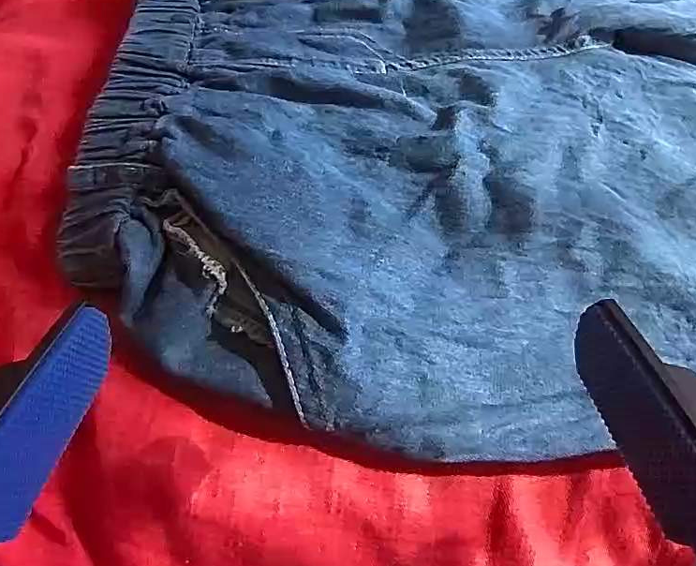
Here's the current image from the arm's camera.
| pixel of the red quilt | (321, 544) |
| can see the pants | True. |
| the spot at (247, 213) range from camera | 18 centimeters. |
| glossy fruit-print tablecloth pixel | Not in this picture. |
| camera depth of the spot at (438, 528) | 17 centimeters. |
